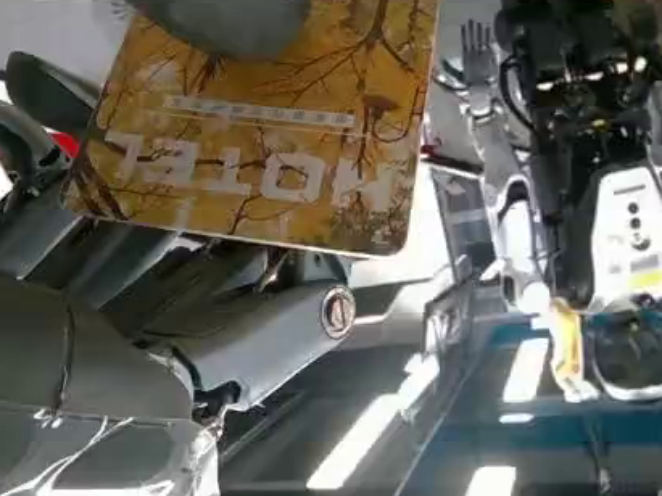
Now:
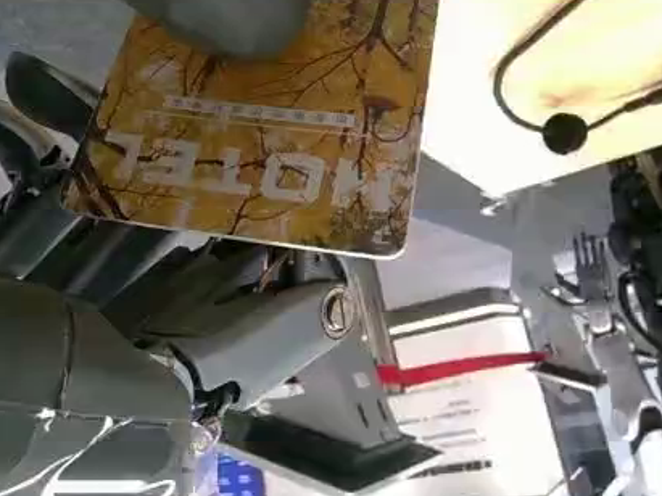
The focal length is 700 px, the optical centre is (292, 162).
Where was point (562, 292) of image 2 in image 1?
[448, 78]
